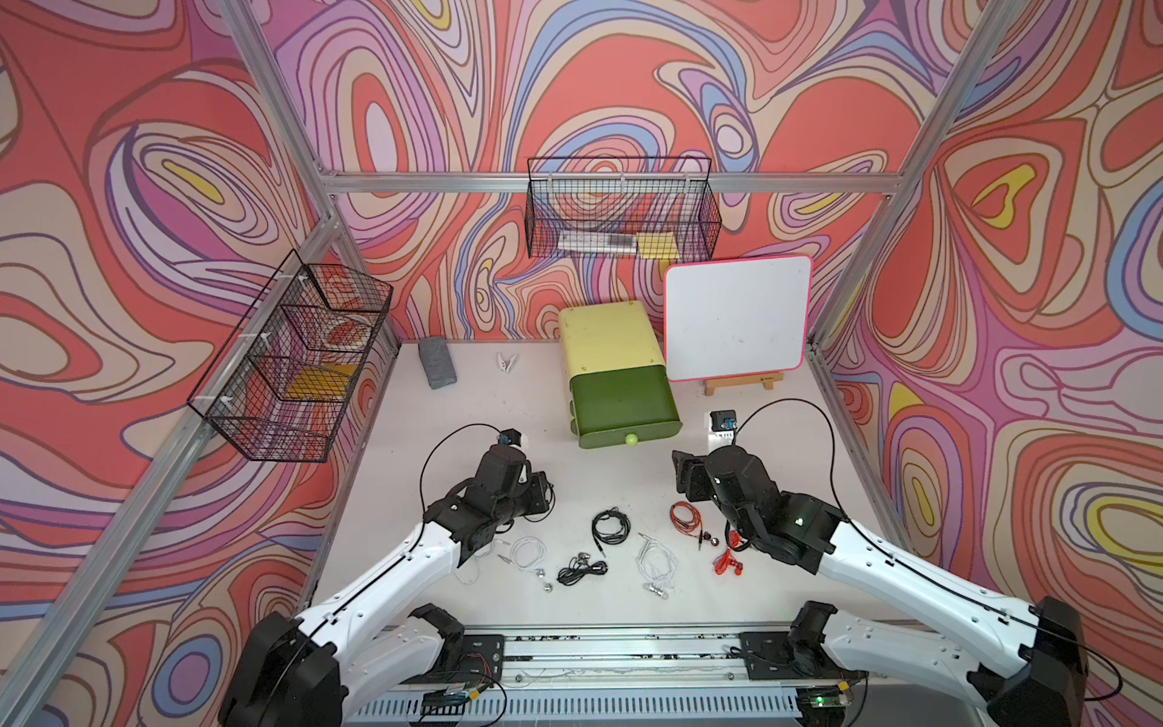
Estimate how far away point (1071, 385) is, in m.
0.612
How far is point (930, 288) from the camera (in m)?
0.853
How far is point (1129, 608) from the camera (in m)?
0.548
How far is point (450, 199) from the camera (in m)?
0.960
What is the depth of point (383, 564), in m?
0.503
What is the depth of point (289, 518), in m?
0.846
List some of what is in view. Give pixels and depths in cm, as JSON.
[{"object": "red earphones coiled", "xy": [685, 517], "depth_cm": 91.0}, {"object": "white earphones", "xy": [658, 563], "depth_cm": 85.4}, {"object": "pink framed whiteboard", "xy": [723, 317], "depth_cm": 102.2}, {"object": "aluminium base rail", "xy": [572, 675], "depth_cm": 74.0}, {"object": "grey sponge block", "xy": [436, 355], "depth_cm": 116.1}, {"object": "wooden easel stand", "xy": [768, 380], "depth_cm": 109.0}]
